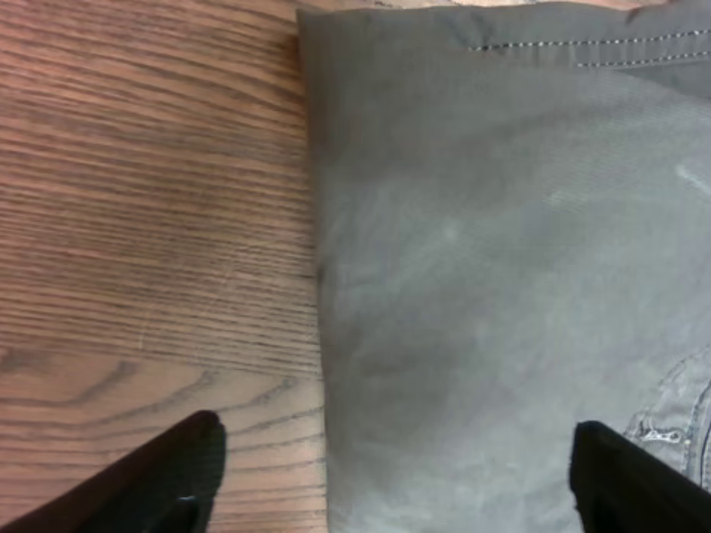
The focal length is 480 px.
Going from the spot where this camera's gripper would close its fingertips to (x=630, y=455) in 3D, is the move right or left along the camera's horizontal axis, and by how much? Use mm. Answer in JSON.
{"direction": "right", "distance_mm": 35}

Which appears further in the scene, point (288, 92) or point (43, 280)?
point (43, 280)

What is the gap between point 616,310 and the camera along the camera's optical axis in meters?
0.185

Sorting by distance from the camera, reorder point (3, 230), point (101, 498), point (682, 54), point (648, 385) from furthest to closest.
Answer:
point (648, 385), point (3, 230), point (682, 54), point (101, 498)

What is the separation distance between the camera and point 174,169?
16.6 centimetres

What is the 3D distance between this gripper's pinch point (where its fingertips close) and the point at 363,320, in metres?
0.092

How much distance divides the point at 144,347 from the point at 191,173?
0.070m

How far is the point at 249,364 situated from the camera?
7.56 inches

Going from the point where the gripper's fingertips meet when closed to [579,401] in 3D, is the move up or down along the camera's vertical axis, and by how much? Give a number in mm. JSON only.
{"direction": "down", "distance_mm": 25}

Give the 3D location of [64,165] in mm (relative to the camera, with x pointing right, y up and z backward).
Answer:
(-94, 33, -166)

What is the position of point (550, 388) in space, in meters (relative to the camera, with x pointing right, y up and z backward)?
(0.083, -0.052, -0.196)

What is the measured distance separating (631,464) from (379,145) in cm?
12.3

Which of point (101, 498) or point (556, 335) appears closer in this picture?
point (101, 498)

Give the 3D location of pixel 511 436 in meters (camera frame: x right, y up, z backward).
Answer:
(0.068, -0.074, -0.203)

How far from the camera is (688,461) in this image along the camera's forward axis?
210 mm

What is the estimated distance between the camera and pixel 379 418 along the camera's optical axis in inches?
7.90

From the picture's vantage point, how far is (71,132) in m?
0.163

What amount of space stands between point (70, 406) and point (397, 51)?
181mm

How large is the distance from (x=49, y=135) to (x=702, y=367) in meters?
0.265

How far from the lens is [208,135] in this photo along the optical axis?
163mm

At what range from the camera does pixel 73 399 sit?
0.196 m

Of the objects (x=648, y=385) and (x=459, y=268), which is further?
(x=648, y=385)

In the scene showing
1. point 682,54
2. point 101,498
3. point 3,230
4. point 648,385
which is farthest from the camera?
point 648,385

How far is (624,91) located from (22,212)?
20.8 cm

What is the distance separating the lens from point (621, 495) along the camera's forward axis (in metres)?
0.072

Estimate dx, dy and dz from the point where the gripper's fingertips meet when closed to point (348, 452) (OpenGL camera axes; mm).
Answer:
(-11, -46, -112)

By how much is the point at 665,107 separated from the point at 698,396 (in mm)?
129
